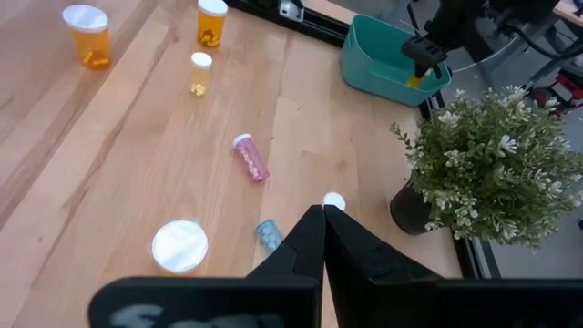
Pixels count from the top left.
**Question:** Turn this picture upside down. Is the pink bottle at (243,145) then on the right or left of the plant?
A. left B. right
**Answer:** B.

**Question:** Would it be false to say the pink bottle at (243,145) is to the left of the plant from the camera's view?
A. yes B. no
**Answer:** B.

